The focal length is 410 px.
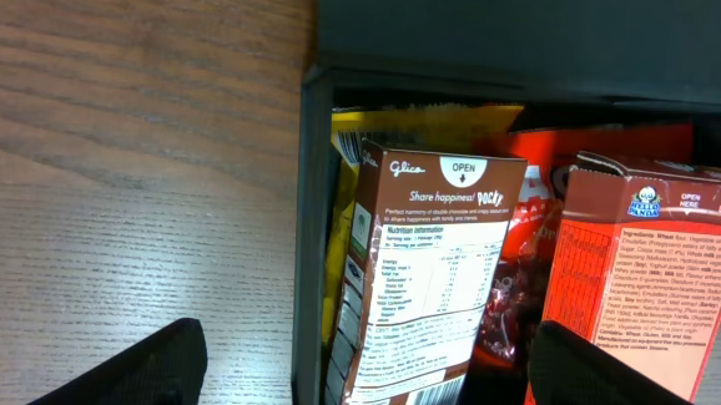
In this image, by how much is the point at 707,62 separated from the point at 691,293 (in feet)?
0.35

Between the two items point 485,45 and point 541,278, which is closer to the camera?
point 485,45

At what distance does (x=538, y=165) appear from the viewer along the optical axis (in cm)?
21.0

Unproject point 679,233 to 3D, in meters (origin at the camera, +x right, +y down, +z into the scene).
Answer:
(0.136, 0.013, 0.170)

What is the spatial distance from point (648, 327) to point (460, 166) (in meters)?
0.11

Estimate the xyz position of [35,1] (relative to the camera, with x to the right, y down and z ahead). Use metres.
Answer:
(-0.146, -0.091, 0.181)

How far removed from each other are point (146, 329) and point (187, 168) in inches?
3.70

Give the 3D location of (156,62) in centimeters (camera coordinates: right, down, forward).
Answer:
(-9.9, -6.8, 19.6)

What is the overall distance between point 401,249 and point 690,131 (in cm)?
16.3

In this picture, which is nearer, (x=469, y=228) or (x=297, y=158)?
(x=469, y=228)

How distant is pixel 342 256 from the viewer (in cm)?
18.8

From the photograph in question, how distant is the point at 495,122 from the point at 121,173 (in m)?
0.20

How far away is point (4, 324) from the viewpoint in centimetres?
21.0

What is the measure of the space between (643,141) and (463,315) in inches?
5.01

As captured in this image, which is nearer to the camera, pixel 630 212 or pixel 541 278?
pixel 630 212

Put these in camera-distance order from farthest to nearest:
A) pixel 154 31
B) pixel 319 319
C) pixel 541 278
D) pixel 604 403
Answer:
pixel 541 278
pixel 154 31
pixel 319 319
pixel 604 403

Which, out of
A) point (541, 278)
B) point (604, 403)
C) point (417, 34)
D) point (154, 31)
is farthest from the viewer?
point (541, 278)

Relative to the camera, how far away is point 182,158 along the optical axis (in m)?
0.21

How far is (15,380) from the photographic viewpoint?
0.22 metres

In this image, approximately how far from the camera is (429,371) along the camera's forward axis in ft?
0.65

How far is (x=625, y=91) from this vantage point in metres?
0.17

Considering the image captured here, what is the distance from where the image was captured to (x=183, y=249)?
22.0 cm

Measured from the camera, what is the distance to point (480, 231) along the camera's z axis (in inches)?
7.22
